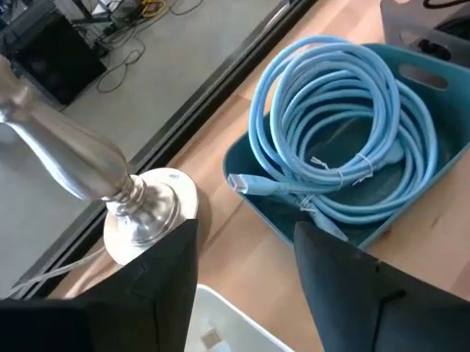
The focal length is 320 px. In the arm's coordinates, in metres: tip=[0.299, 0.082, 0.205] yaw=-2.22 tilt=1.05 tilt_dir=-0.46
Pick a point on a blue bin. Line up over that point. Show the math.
Blue bin: at (450, 93)
Spot straight below the gripper: (308, 347)
Offset right in the image ≈ 0.159 m
Offset up in the image ≈ 0.174 m
Image right, in the arm's axes = (cos(yaw), sin(yaw)) = (cos(-2.22), sin(-2.22)) = (-0.605, -0.797)
Image up, in the arm's axes = (-sin(yaw), cos(yaw)) = (0.797, -0.605)
Move = offset right × image right + offset up × image up = 0.159 × (-0.605, -0.797) + 0.174 × (0.797, -0.605) = (0.042, -0.232) m
New position = tip + move = (0.299, 0.082) + (0.042, -0.232) = (0.341, -0.150) m
Length of the move = √(0.042² + (-0.232)²) = 0.236 m
Lined up already (within 0.02 m)? 0.236 ≥ 0.02, so no
